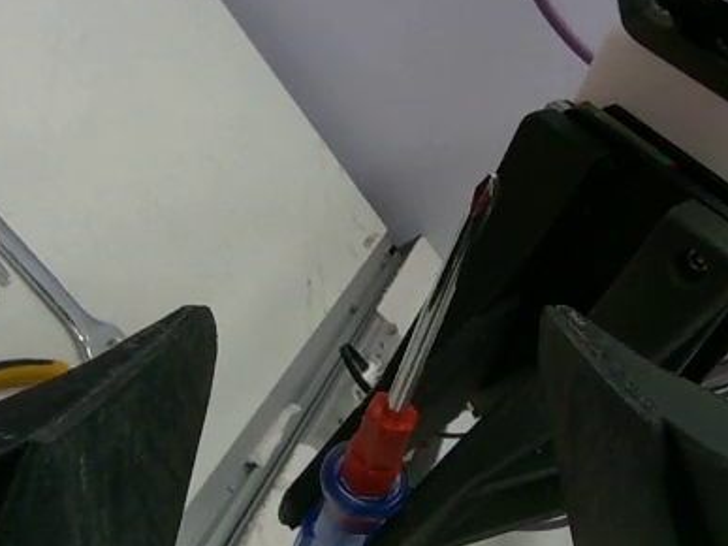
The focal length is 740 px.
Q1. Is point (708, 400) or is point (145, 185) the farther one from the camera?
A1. Point (145, 185).

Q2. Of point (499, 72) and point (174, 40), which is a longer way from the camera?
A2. Point (499, 72).

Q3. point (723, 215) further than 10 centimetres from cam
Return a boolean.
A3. True

